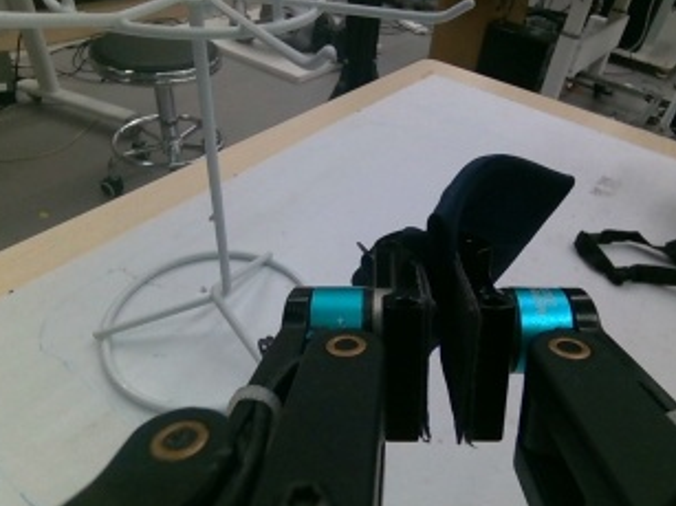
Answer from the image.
How far from the camera would you say the point at x=353, y=196 is? No need to be exact. -> 18 inches
How far from the camera would you say the point at x=602, y=342 is? No need to be exact. -> 3 inches
How far from the camera would you say the point at x=16, y=278 is? No need to be exact. -> 14 inches
How far from the camera would you say the point at x=56, y=203 is? No need to be exact. -> 57 inches
How far from the camera would you say the point at x=256, y=124 is? No need to be exact. -> 75 inches
How far from the camera would you say the point at x=71, y=306 is? No need to be exact. -> 13 inches
If I drew a straight line from the point at x=16, y=278 to the point at x=71, y=306, how long would it be? No need to be exact. -> 3 inches
